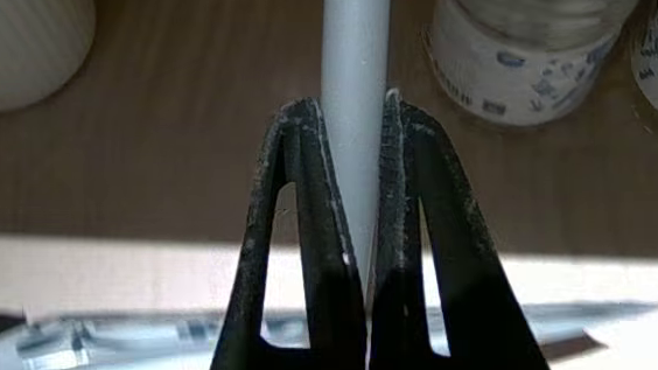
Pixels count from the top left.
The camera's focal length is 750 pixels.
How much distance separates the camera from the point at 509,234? 12.3 in.
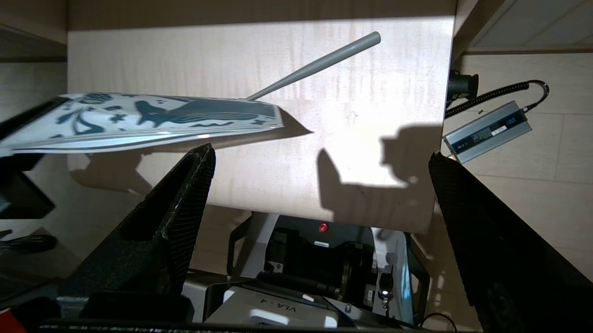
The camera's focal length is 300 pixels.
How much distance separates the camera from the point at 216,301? 20.2 in.
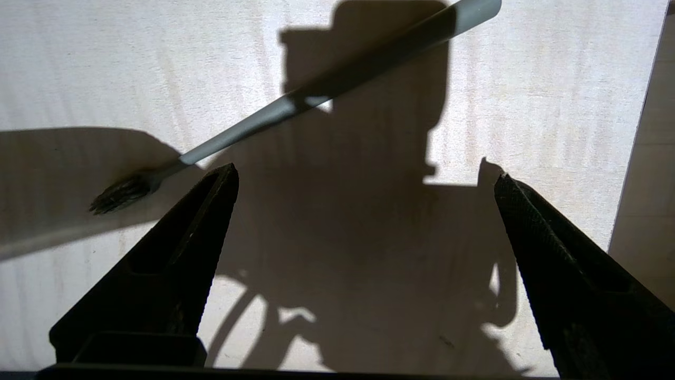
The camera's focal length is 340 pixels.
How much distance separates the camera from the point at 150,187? 5.7 in.
